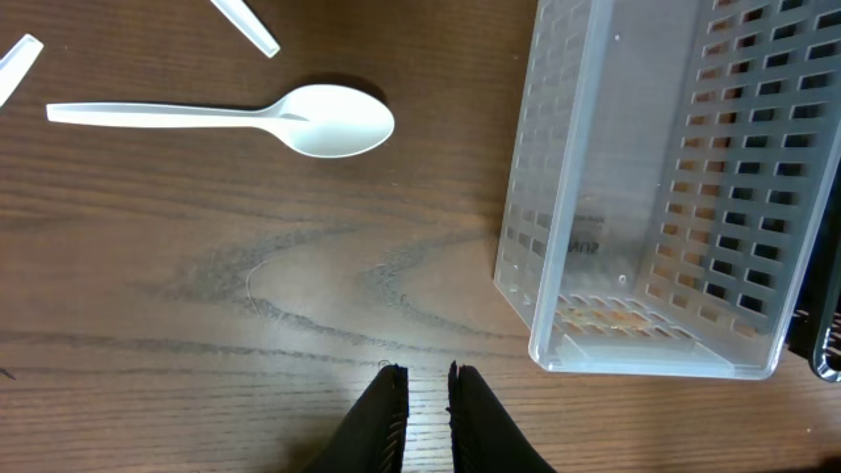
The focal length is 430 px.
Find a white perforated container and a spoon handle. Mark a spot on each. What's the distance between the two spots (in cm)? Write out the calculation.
White perforated container: at (676, 153), depth ~ 26.5 cm
Spoon handle: at (129, 116), depth ~ 21.2 cm
Difference across the image ~ 30.6 cm
Depth difference = 26.5 - 21.2 = 5.3 cm
Distance = sqrt(difference across the image**2 + depth difference**2) = sqrt(30.6**2 + 5.3**2) = 31.1 cm
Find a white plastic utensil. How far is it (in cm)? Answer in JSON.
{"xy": [267, 45], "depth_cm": 21.7}
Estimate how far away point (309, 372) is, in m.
0.256
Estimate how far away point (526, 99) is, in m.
0.241
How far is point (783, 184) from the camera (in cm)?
20.2
